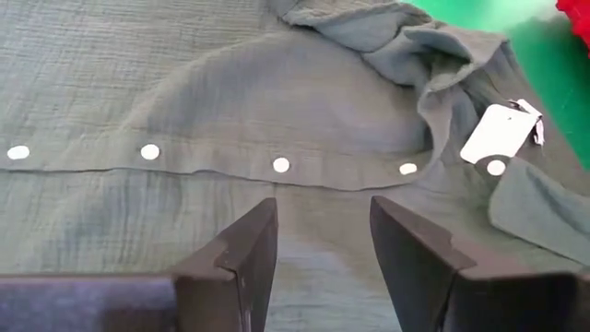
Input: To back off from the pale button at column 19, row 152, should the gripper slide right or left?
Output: right
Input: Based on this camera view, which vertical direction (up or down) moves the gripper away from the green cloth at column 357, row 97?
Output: down
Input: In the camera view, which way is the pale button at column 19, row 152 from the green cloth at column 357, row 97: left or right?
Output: left
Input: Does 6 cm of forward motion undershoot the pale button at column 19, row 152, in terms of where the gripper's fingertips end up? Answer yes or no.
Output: yes
